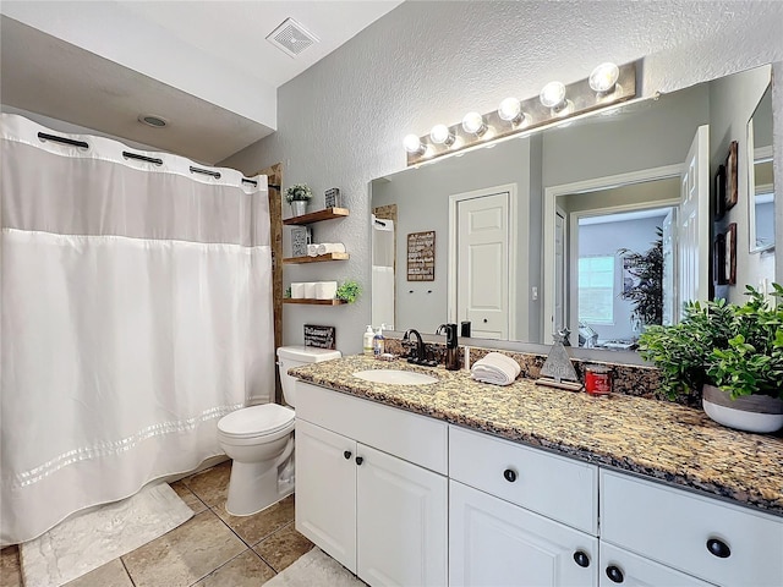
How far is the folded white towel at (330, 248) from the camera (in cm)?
214.9
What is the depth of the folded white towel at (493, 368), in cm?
138.0
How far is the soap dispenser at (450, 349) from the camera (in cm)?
162.4
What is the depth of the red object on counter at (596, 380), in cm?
122.1
